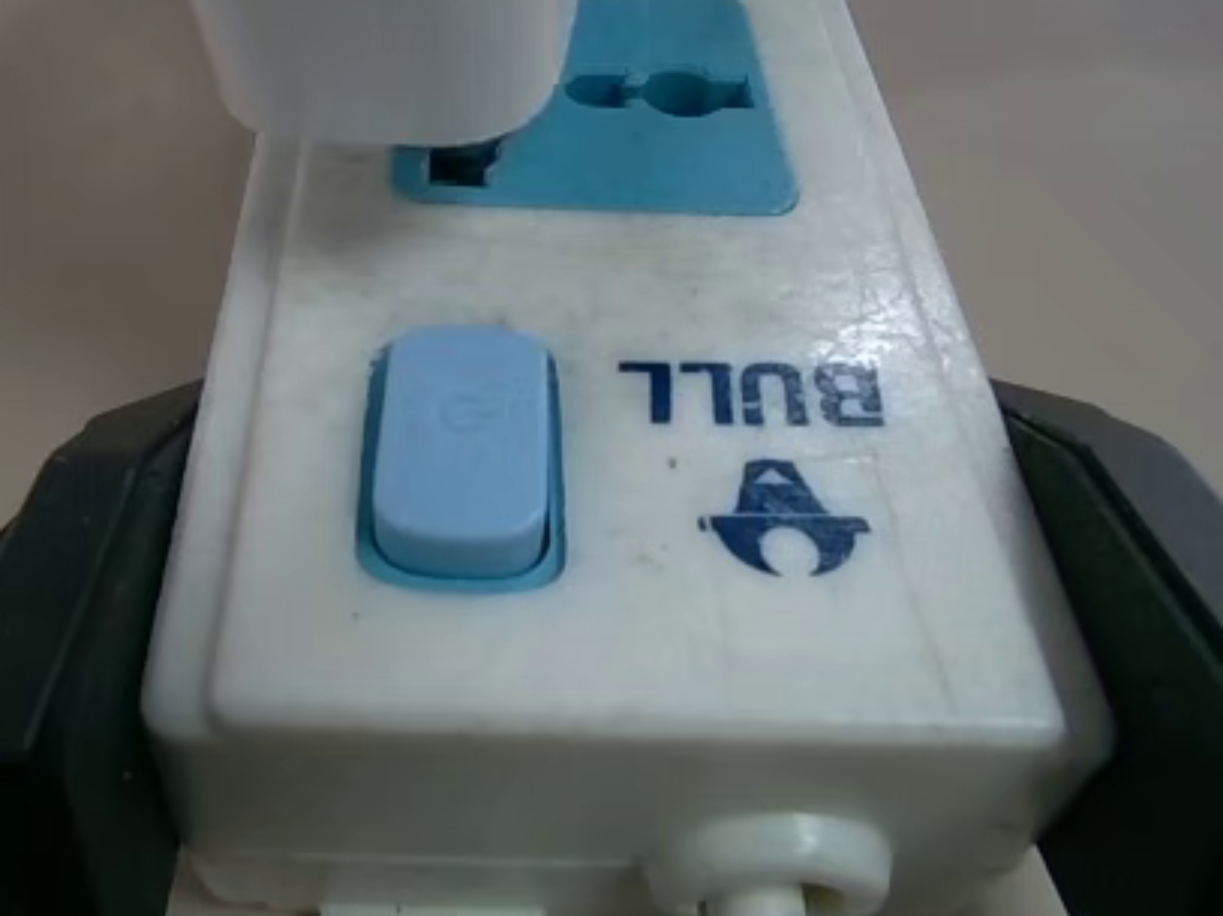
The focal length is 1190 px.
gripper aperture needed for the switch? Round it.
0.01 m
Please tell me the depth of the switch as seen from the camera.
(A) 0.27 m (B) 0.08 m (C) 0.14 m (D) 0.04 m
(B)
